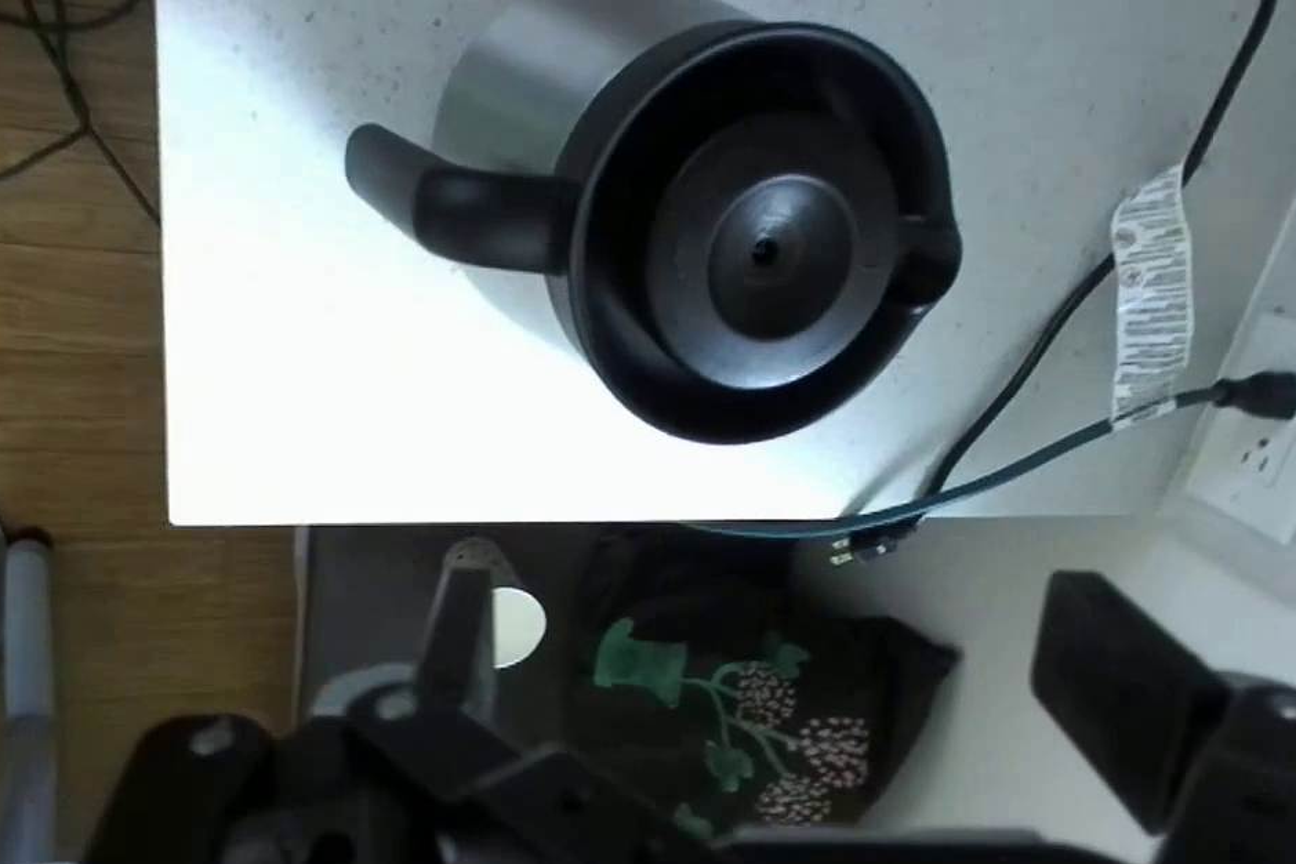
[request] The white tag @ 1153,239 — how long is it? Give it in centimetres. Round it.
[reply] Taking its longest dimension, the white tag @ 1153,239 measures about 12 cm.
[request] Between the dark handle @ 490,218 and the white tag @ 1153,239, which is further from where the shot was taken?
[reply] Between the white tag @ 1153,239 and the dark handle @ 490,218, the more distant from the lens is the white tag.
